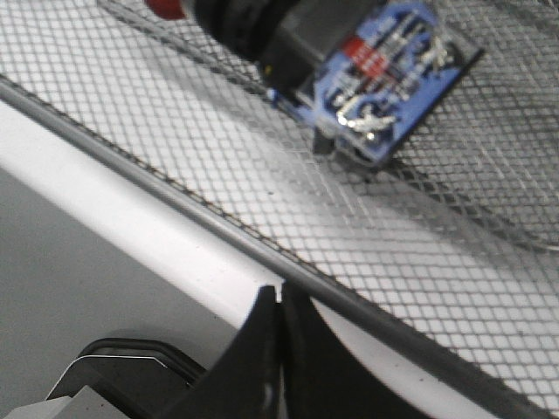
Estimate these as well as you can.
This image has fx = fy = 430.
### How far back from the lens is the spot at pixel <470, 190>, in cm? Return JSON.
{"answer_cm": 21}

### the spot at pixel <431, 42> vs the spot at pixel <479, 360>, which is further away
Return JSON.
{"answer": "spot at pixel <479, 360>"}

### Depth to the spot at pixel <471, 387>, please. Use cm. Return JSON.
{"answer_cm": 19}

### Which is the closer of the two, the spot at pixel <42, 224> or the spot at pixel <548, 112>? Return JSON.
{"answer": "spot at pixel <548, 112>"}

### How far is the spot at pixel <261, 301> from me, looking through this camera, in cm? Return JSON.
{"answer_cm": 10}

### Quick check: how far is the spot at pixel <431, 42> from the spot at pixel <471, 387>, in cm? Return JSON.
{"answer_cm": 15}

